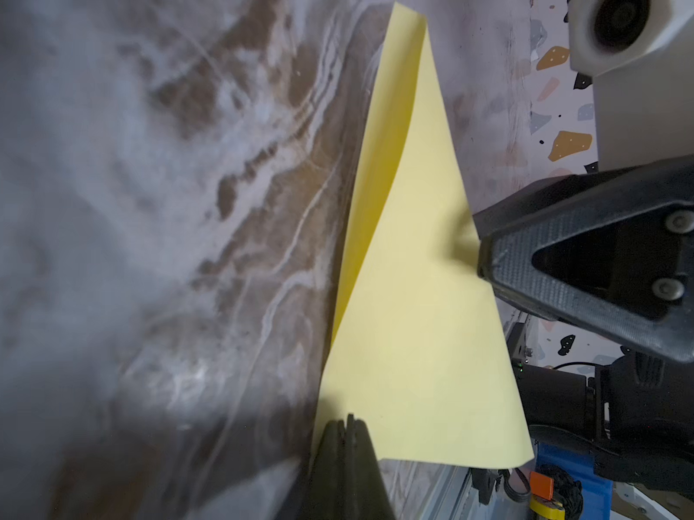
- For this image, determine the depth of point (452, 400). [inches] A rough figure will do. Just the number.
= 4
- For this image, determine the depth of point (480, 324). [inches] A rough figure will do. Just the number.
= 4
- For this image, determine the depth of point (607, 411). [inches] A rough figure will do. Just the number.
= 9
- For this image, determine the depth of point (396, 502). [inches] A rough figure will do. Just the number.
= 4
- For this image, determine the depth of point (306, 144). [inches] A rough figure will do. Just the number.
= 3
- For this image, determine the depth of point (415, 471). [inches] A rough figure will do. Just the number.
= 5
